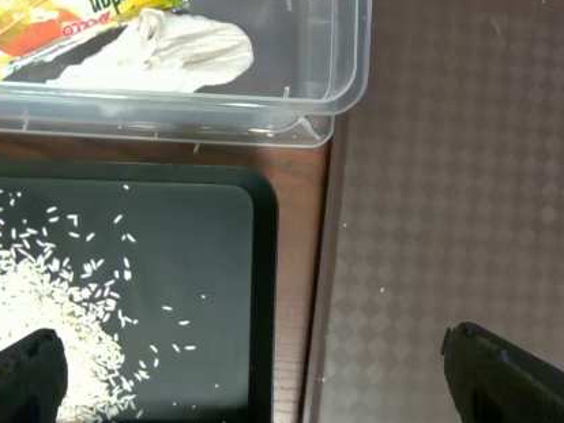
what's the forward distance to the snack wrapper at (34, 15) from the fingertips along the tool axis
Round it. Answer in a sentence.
Projected onto the approach axis, the distance from the fingertips to the snack wrapper at (34, 15) comes to 22 cm.

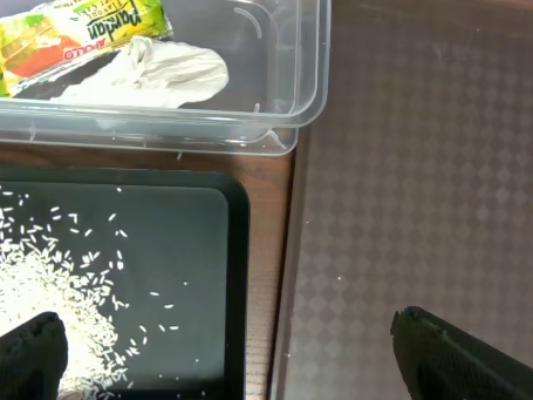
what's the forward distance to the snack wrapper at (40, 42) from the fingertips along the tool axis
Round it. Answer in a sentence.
Projected onto the approach axis, the distance from the fingertips to the snack wrapper at (40, 42) comes to 22 cm.

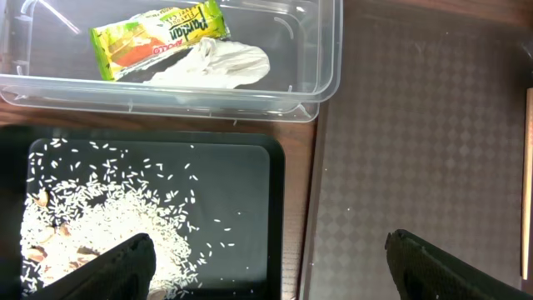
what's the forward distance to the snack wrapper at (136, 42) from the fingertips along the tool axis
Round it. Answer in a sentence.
Projected onto the approach axis, the distance from the fingertips to the snack wrapper at (136, 42) comes to 22 cm.

